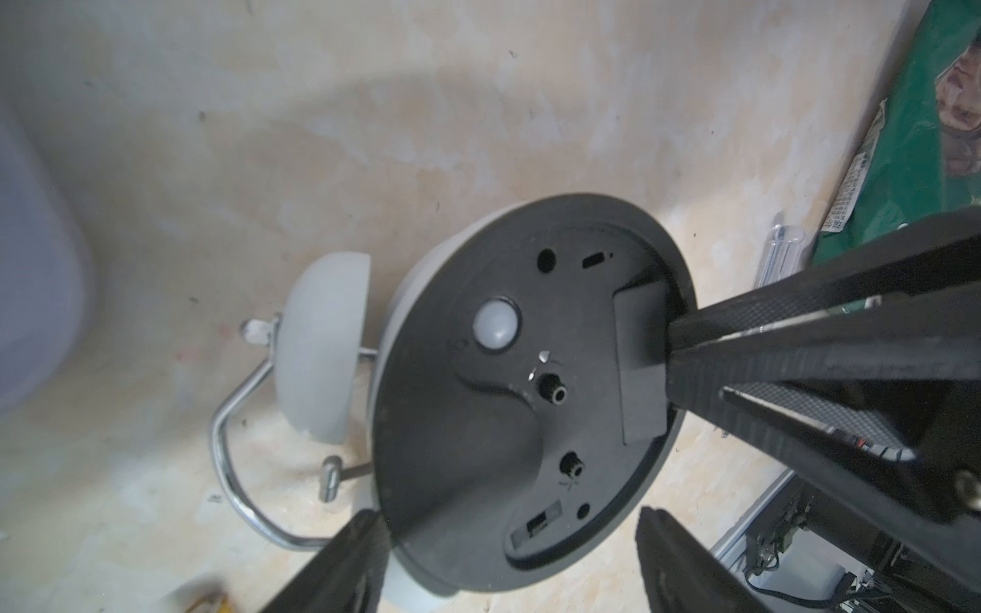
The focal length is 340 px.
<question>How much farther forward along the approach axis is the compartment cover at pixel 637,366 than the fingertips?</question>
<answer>2.1 cm</answer>
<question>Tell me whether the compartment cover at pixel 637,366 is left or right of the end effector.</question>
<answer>right</answer>
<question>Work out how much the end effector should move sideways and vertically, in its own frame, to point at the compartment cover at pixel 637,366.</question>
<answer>right 4.0 cm, up 3.2 cm</answer>
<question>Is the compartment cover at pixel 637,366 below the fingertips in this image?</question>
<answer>no</answer>
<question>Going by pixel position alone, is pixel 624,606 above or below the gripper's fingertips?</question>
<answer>below</answer>
